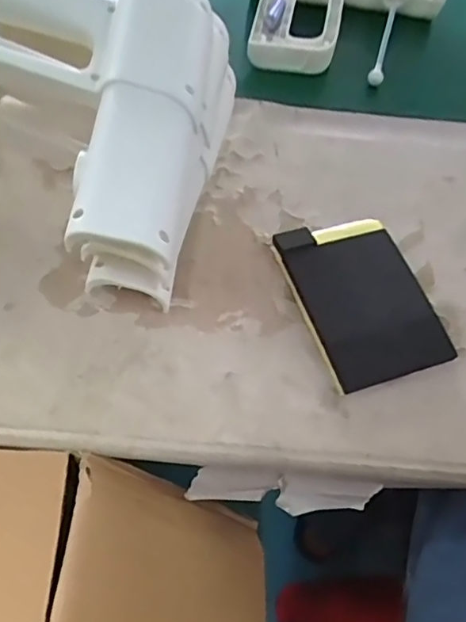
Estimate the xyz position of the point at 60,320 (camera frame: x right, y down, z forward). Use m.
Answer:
(-0.125, 0.007, 0.395)

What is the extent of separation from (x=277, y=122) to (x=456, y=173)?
0.540 feet

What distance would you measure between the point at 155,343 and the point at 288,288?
0.111 metres

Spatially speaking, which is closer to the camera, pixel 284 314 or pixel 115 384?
pixel 115 384

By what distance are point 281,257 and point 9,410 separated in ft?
0.755

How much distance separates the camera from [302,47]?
56.1cm

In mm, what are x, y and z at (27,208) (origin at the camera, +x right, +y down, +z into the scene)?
(-164, -81, 440)

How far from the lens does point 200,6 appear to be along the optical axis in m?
0.385

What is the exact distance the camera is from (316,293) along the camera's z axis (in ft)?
1.366

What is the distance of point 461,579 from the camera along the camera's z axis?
0.446m

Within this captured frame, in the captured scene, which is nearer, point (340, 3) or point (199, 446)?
point (199, 446)

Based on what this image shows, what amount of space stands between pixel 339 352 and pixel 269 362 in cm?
5.2

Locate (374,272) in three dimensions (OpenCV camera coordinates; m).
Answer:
(0.108, -0.028, 0.428)

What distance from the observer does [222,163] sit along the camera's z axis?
483mm

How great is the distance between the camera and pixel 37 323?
389mm

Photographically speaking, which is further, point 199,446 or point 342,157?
point 342,157

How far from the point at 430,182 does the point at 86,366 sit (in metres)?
0.330

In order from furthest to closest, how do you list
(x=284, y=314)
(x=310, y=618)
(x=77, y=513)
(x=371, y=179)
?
1. (x=310, y=618)
2. (x=371, y=179)
3. (x=284, y=314)
4. (x=77, y=513)

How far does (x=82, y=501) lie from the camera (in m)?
0.338

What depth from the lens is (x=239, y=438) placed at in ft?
1.194

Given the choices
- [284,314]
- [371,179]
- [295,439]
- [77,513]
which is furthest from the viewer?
[371,179]

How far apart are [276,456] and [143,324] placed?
0.441ft

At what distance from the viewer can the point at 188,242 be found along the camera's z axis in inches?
17.29
